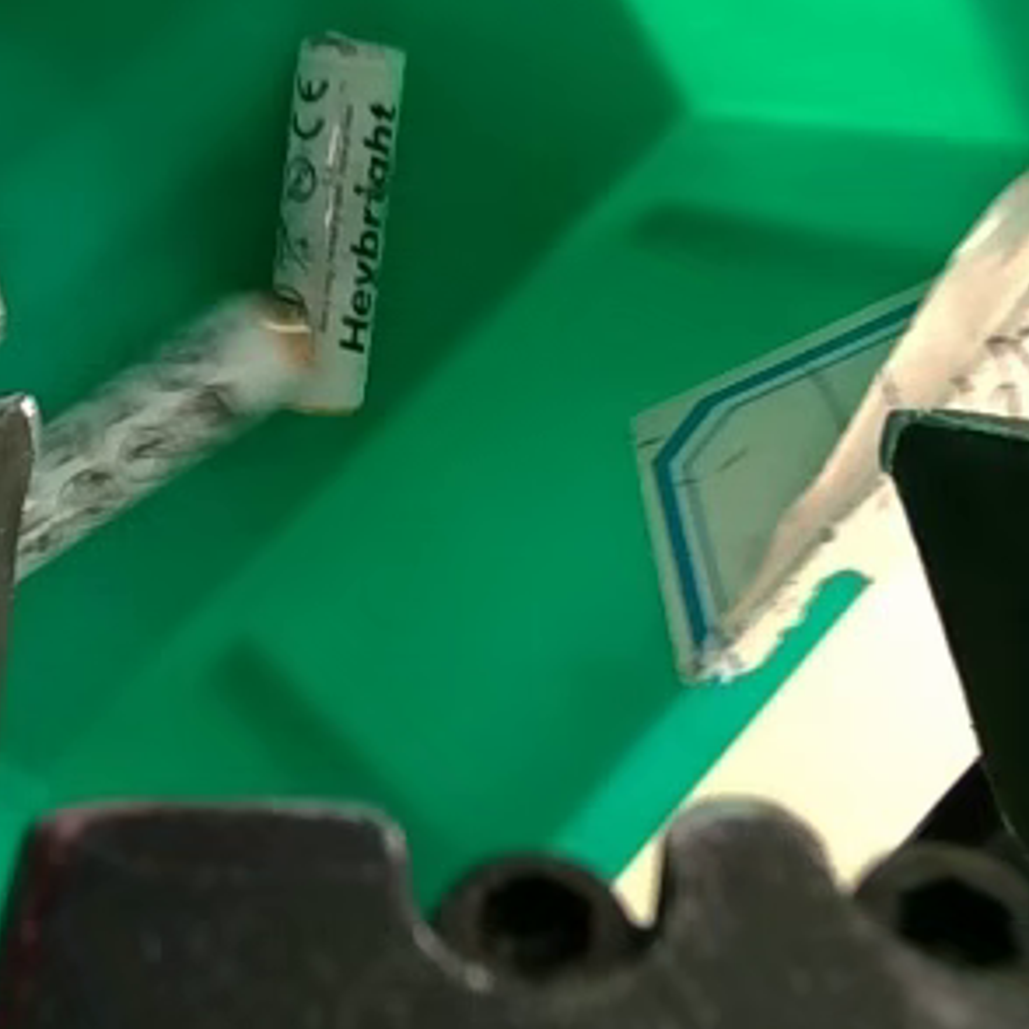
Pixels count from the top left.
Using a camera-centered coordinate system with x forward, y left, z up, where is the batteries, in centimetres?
21.0, 0.3, 2.9

